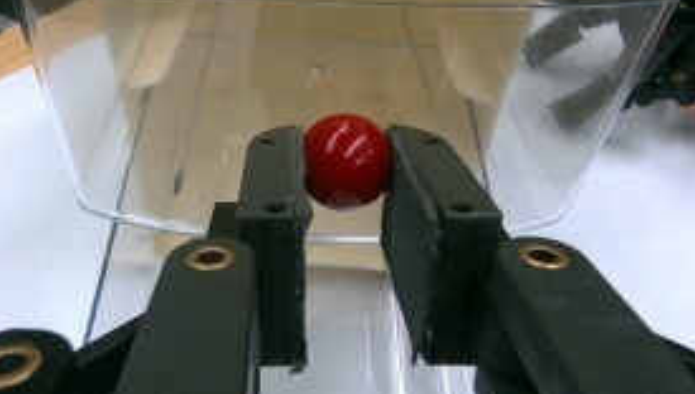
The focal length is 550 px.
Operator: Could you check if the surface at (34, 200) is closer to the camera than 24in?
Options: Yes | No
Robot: Yes
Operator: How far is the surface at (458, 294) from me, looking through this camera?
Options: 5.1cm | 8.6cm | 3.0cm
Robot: 8.6cm
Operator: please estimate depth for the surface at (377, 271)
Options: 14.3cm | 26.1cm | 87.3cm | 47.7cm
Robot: 26.1cm
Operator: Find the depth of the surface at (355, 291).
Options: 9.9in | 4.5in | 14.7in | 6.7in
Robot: 9.9in
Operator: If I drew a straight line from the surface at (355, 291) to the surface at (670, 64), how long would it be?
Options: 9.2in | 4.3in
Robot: 9.2in
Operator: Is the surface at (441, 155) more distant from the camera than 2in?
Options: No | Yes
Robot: Yes
